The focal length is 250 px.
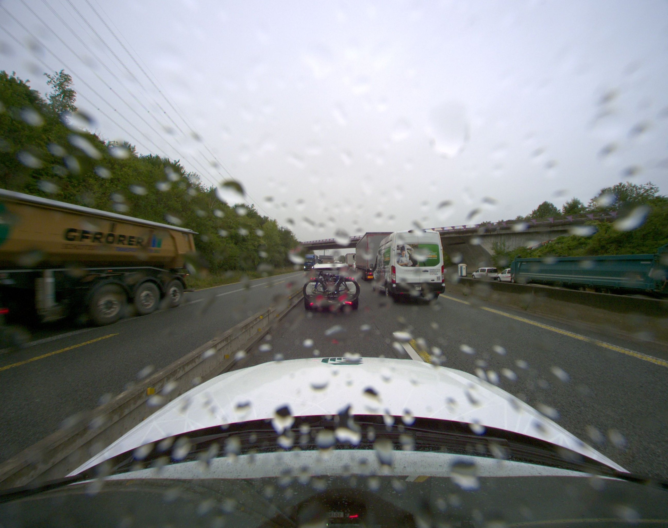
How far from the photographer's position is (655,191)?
41407 millimetres

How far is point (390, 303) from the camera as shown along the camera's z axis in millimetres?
9473

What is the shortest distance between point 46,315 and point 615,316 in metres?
12.4

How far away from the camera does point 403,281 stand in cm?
904

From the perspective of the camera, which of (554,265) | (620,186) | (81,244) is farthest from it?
(620,186)

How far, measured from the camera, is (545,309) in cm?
731

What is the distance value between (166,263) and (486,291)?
41.6 ft

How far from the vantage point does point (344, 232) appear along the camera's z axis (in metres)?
19.4

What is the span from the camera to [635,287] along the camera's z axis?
8007mm

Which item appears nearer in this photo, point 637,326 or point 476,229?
point 637,326

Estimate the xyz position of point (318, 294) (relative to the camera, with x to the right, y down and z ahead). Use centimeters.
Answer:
(-63, 97, 779)

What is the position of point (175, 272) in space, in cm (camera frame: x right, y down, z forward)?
(-661, 39, 1011)

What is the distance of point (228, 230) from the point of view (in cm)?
3277

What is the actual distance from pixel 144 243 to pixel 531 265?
16.6 m

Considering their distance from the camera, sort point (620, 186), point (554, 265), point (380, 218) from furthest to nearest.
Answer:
point (620, 186) > point (380, 218) > point (554, 265)

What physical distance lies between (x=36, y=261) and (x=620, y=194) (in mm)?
71430

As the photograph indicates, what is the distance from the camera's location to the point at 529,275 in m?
12.5

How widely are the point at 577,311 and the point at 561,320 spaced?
1.45 ft

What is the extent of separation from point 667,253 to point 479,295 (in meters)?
5.26

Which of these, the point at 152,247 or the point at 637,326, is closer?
the point at 637,326

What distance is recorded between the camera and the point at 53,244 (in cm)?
538

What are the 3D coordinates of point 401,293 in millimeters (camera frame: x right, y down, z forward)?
(2272, 1081, 8982)

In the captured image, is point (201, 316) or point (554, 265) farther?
point (554, 265)
